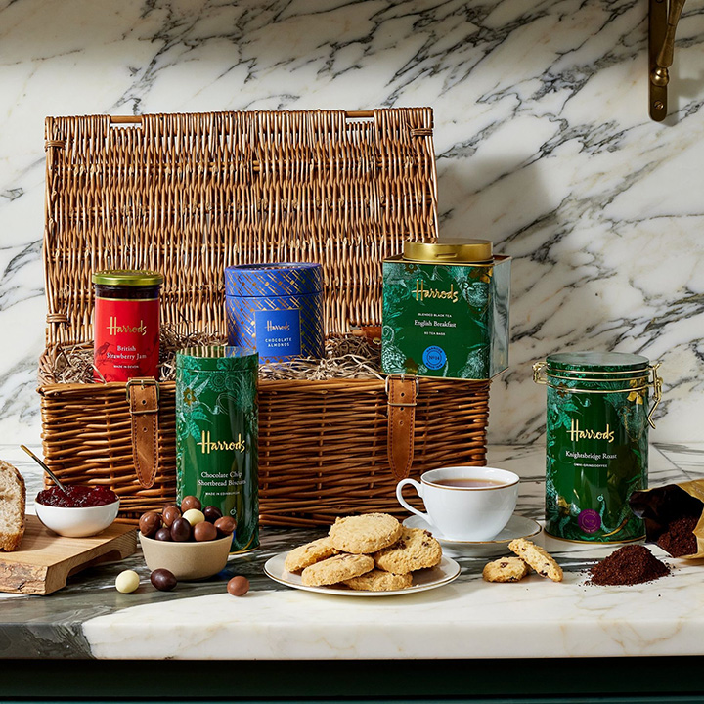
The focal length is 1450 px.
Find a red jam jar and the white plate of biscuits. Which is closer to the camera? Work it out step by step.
Red jam jar: pixel (126, 324), depth ≈ 135.8 cm
White plate of biscuits: pixel (366, 560), depth ≈ 118.7 cm
Compare the depths: 118.7 < 135.8
Closer to the camera: white plate of biscuits
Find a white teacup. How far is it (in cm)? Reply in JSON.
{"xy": [465, 501], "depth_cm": 126.8}
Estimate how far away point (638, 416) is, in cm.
132.9
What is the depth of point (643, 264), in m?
1.70
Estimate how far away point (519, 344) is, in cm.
171.5
